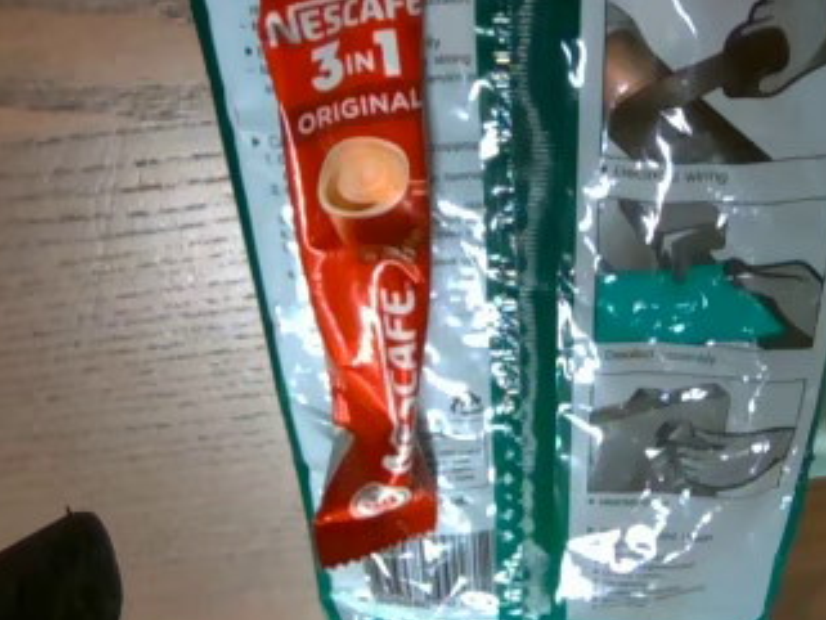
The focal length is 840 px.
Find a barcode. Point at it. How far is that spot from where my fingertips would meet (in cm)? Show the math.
Where the fingertips would meet: at (518, 578), depth: about 9.5 cm
Barcode: at (433, 569), depth: about 23.3 cm
Forward = object depth - fingertip depth = 23.3 - 9.5 = 13.8 cm
Right of the fingertips: about -2.4 cm
Down from the fingertips: about 4.9 cm
Distance = sqrt(forward^2 + right^2 + down^2) = sqrt(13.8^2 + (-2.4)^2 + 4.9^2) = 14.8 cm
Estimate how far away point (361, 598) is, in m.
0.24
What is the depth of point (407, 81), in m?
0.16
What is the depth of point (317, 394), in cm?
20.3
